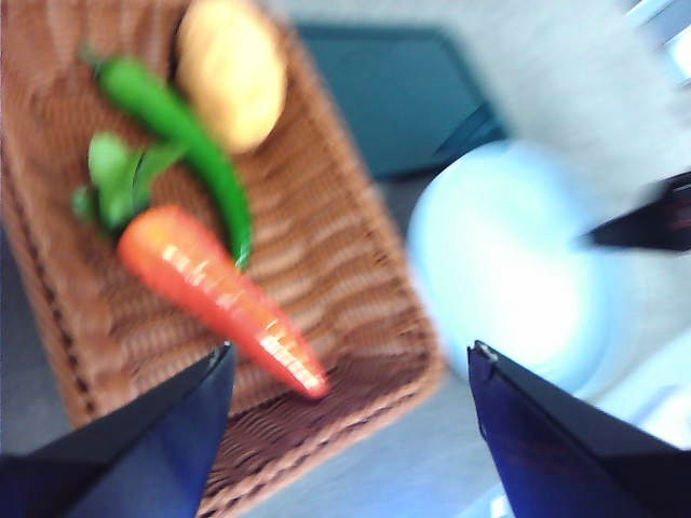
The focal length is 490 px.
Prompt: How far should the fingers shift up or down, in the wrist frame, to be in line with the dark tray near (x=394, y=103)? Use cm.
Response: up by 4.8 centimetres

Prompt: which way to nudge the arm for the carrot near (x=217, y=297), left or right
Response: left

Prompt: How far are the gripper fingertips from the green pepper near (x=178, y=134)? Use cm.
Response: ~22.6 centimetres

Prompt: What's the distance between the gripper's fingertips and the wicker basket near (x=356, y=281)? Use cm.
Response: ~19.9 centimetres

